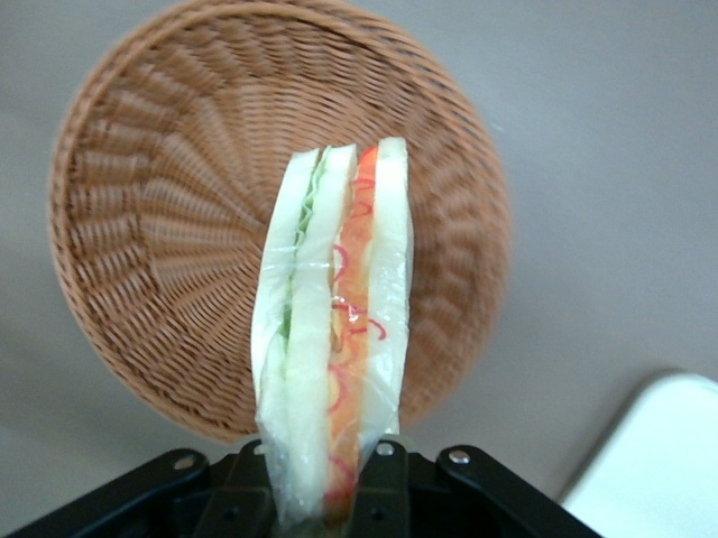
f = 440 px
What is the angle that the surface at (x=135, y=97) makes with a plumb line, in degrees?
31

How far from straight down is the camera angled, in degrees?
15

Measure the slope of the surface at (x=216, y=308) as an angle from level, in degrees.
5

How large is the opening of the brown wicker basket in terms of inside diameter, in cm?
26.8

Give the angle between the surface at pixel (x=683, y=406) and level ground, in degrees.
1

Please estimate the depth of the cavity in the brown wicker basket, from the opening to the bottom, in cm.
5.1

